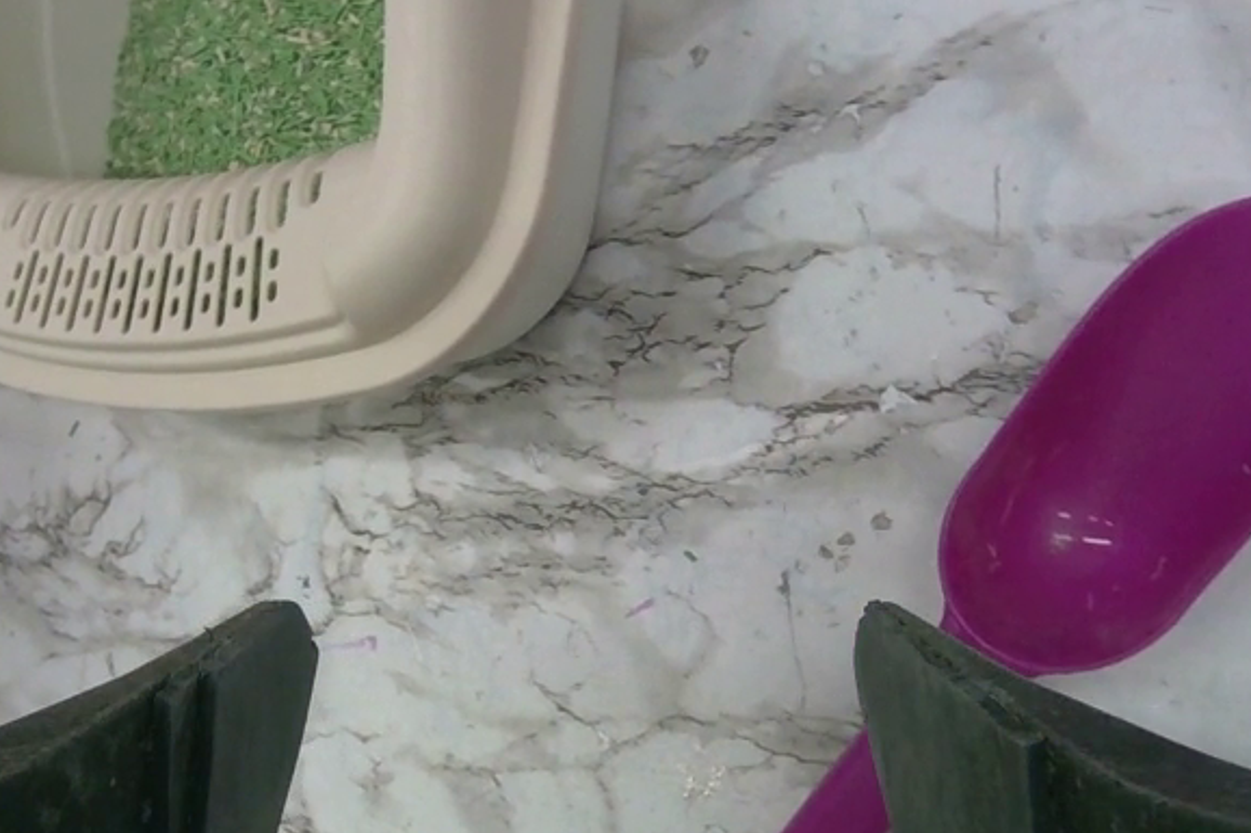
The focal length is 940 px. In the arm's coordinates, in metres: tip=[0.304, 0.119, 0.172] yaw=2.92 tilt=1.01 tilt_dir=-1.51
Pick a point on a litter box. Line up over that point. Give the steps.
Litter box: at (267, 286)
Where the gripper would land: (810, 599)
Gap right in the image: about -0.131 m
Gap up in the image: about 0.090 m
Image right, in the arm's axes = (cos(yaw), sin(yaw)) = (cos(2.92), sin(2.92)) = (-0.976, 0.220)
Image up, in the arm's axes = (-sin(yaw), cos(yaw)) = (-0.220, -0.976)
Move = gap right * image right + gap up * image up = -0.131 * (-0.976, 0.220) + 0.090 * (-0.220, -0.976) = (0.108, -0.117) m
Target = tip + move = (0.304, 0.119) + (0.108, -0.117) = (0.412, 0.002) m
Distance to move = sqrt(0.108^2 + (-0.117)^2) = 0.159 m
Lined up before moving (within 0.02 m)? 0.159 >= 0.02, so no
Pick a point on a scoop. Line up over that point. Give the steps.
Scoop: at (1178, 416)
Where the gripper would land: (810, 599)
Gap right in the image: about 0.097 m
Gap up in the image: about 0.042 m
Image right, in the arm's axes = (cos(yaw), sin(yaw)) = (cos(2.92), sin(2.92)) = (-0.976, 0.220)
Image up, in the arm's axes = (-sin(yaw), cos(yaw)) = (-0.220, -0.976)
Move = gap right * image right + gap up * image up = 0.097 * (-0.976, 0.220) + 0.042 * (-0.220, -0.976) = (-0.104, -0.020) m
Target = tip + move = (0.304, 0.119) + (-0.104, -0.020) = (0.200, 0.099) m
Distance to move = sqrt((-0.104)^2 + (-0.020)^2) = 0.106 m
Lined up before moving (within 0.02 m)? 0.106 >= 0.02, so no
